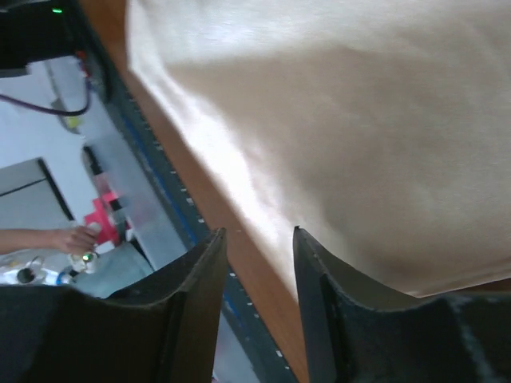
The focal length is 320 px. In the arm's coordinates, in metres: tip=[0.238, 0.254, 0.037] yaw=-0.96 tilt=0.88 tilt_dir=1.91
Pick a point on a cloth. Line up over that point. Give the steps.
Cloth: pixel (350, 121)
Going straight down, the gripper lands at: (309, 203)
Error right in the image ≈ 0.018 m
Error up in the image ≈ 0.053 m
Image right, in the arm's axes = (cos(yaw), sin(yaw)) = (cos(-0.96), sin(-0.96)) = (0.574, -0.819)
Image up, in the arm's axes = (-sin(yaw), cos(yaw)) = (0.819, 0.574)
Move = error right · image right + error up · image up = 0.018 · (0.574, -0.819) + 0.053 · (0.819, 0.574) = (0.054, 0.016) m
Target = tip + move = (0.238, 0.254) + (0.054, 0.016) = (0.292, 0.270) m
Distance to move = √(0.054² + 0.016²) = 0.056 m
Lined up to begin with (within 0.02 m)? 0.056 ≥ 0.02, so no
